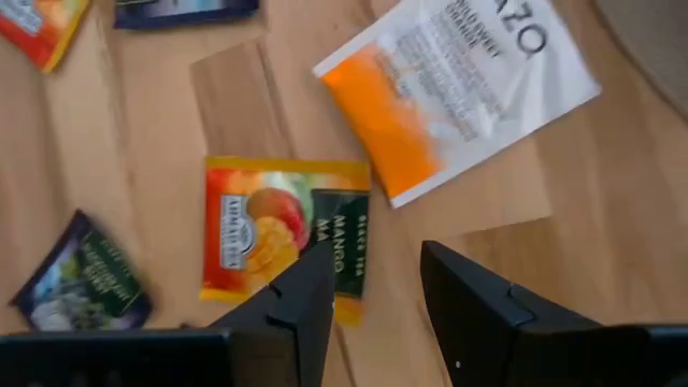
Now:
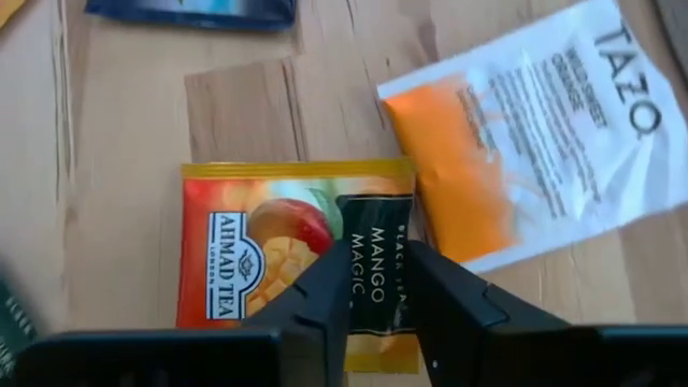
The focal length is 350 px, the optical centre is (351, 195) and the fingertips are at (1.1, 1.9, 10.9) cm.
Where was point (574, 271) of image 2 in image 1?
[494, 180]
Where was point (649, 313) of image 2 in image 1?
[562, 203]
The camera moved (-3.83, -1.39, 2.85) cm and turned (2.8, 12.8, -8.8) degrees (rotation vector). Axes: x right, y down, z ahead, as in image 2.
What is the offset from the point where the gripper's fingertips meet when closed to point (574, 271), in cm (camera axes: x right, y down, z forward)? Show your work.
Match in image 1: (494, 180)
Lens distortion: small
Without the rotation = (494, 180) rotated by (-2.8, -12.8, 8.8) degrees = (409, 212)
Shift in x = 409 - 574 = -165 px
Pixels from centre = 409 - 351 = 58 px
Depth = (focal length * move right - pixels from centre * move ahead) / shift = (350 * (-3.83) - 58 * 2.85) / (-165) = (-1340.5 - 165.3) / (-165) = -1505.8 / (-165) = 9.1 cm
Right of the camera = (x - centre x) * depth / focal length = (574 - 351) * 9.1 / 350 = 5.8 cm
Down from the camera = (y - centre y) * depth / focal length = (271 - 195) * 9.1 / 350 = 2.0 cm
Offset = (right, down, depth) - fingertips = (5.8, 2.0, 9.1) - (1.1, 1.9, 10.9) = (4.7, 0.1, -1.8) cm
Is that point where the fingertips would close? maybe
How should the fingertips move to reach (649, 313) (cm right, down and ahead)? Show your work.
Match in image 1: (562, 203)
Lens distortion: small
Without the rotation = (562, 203) rotated by (-2.8, -12.8, 8.8) degrees = (463, 242)
Shift in x = 463 - 649 = -186 px
Pixels from centre = 463 - 351 = 112 px
Depth = (focal length * move right - pixels from centre * move ahead) / shift = (350 * (-3.83) - 112 * 2.85) / (-186) = (-1340.5 - 319.2) / (-186) = -1659.7 / (-186) = 8.9 cm
Right of the camera = (x - centre x) * depth / focal length = (649 - 351) * 8.9 / 350 = 7.6 cm
Down from the camera = (y - centre y) * depth / focal length = (313 - 195) * 8.9 / 350 = 3.0 cm
Offset = (right, down, depth) - fingertips = (7.6, 3.0, 8.9) - (1.1, 1.9, 10.9) = (6.5, 1.1, -2.0) cm
Is that point where the fingertips would close? no
